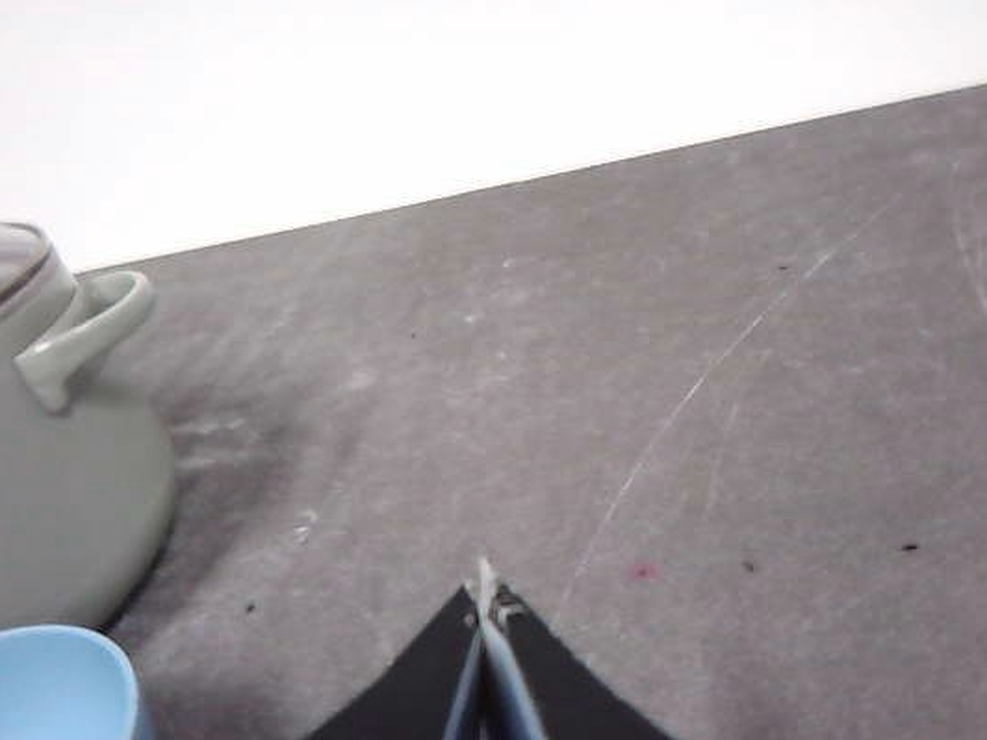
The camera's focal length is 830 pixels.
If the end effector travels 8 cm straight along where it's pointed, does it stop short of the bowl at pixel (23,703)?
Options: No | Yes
Yes
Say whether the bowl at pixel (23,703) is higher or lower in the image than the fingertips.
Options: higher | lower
lower
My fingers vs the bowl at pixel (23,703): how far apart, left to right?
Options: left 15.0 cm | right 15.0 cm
left 15.0 cm
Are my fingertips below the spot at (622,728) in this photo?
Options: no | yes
no
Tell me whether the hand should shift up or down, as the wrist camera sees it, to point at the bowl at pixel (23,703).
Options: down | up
down
